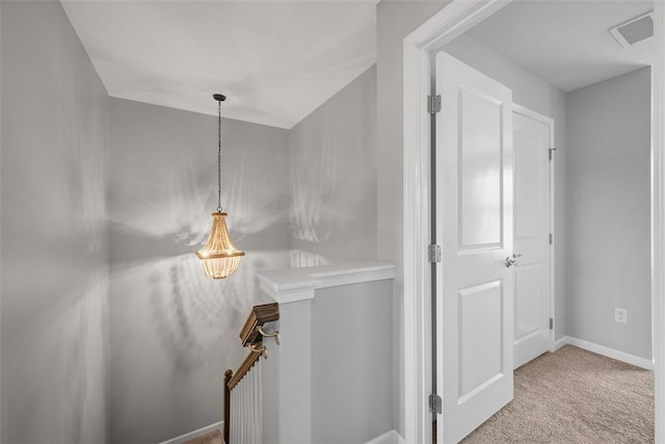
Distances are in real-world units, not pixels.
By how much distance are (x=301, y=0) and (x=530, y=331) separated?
296 centimetres

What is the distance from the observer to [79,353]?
6.82 ft

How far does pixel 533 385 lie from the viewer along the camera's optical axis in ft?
7.02

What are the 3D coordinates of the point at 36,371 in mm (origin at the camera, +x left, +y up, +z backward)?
(1468, -743, -1479)

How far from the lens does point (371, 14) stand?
1802 mm

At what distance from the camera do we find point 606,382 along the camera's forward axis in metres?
2.15

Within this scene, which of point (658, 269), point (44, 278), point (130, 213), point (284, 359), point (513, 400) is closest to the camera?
point (658, 269)

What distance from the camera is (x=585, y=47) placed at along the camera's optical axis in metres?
2.13

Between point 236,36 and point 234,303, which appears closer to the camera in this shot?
point 236,36

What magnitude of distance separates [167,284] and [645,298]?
441cm

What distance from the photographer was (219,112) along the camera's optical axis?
10.9 ft

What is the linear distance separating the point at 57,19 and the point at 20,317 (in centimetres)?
164

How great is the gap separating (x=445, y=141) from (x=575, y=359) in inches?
93.6

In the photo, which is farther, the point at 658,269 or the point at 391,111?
the point at 391,111

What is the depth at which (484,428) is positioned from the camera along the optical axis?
1698 millimetres

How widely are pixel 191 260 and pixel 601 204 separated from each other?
4.13 m

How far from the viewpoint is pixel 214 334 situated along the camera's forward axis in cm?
355

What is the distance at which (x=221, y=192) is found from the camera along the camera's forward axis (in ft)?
11.8

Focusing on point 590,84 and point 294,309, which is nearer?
point 294,309

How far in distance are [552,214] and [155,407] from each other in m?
4.43

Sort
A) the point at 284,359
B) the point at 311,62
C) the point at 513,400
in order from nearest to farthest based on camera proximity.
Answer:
the point at 284,359 < the point at 513,400 < the point at 311,62

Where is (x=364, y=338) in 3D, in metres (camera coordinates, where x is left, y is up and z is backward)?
(-0.16, -0.60, -1.55)

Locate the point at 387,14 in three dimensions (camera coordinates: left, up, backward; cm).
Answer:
(-30, 116, -166)
